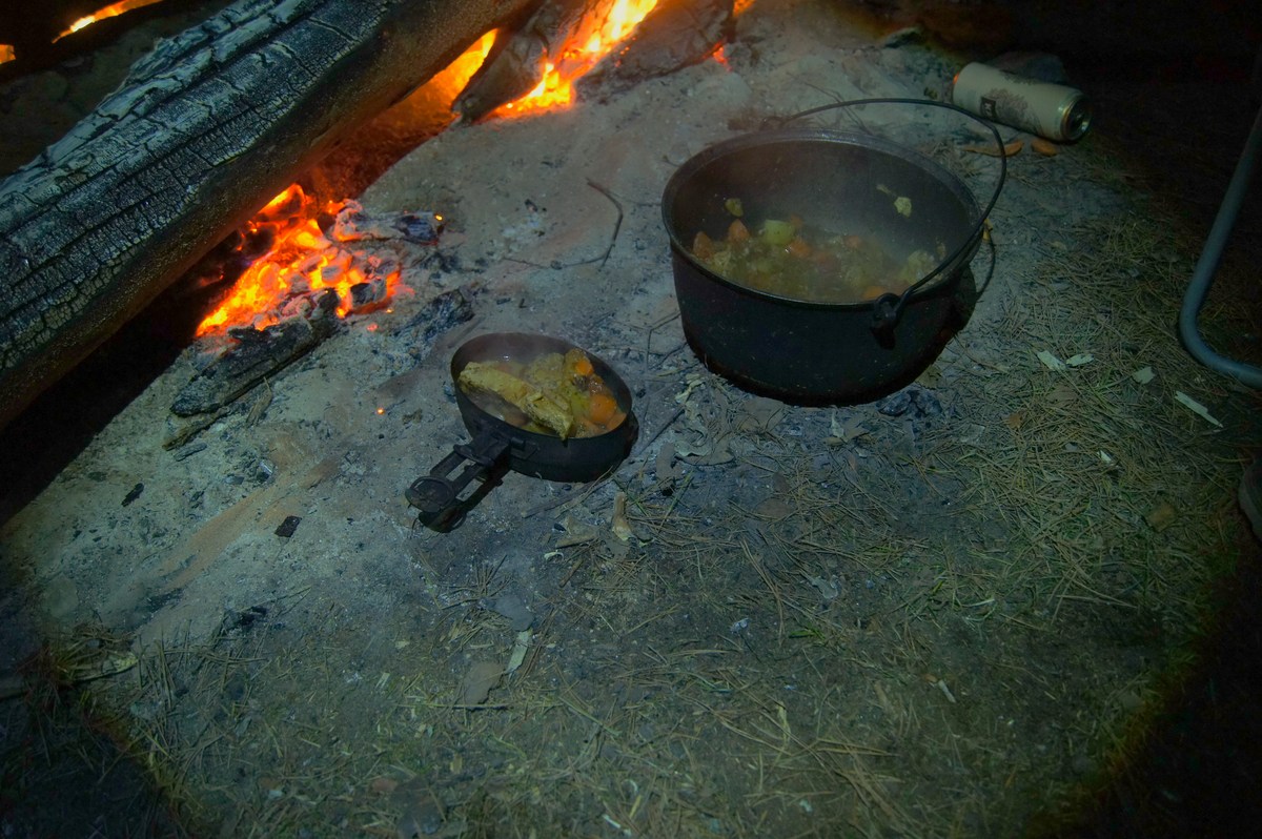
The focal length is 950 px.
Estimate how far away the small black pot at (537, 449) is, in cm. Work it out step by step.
Endpoints: (406, 497), (628, 388)
Actual span ≈ 21.7 cm
Apparent span = sqrt((628 - 406)^2 + (497 - 388)^2) = 247 px
Distance from the camera = focal length * actual span / apparent span = 950 * 21.7 / 247 = 83.5 cm
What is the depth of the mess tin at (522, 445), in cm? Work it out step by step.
Endpoints: (406, 498), (628, 388)
Actual span ≈ 21.6 cm
Apparent span = sqrt((628 - 406)^2 + (498 - 388)^2) = 248 px
Distance from the camera = focal length * actual span / apparent span = 950 * 21.6 / 248 = 82.7 cm
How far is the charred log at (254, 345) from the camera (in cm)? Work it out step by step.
Endpoints: (170, 408), (338, 298)
Actual span ≈ 19.7 cm
Apparent span = sqrt((338 - 170)^2 + (408 - 298)^2) = 201 px
Distance from the camera = focal length * actual span / apparent span = 950 * 19.7 / 201 = 93.1 cm
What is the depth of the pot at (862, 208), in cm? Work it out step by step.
Endpoints: (669, 247), (979, 247)
Actual span ≈ 30.9 cm
Apparent span = 979 - 669 = 310 px
Distance from the camera = focal length * actual span / apparent span = 950 * 30.9 / 310 = 94.7 cm
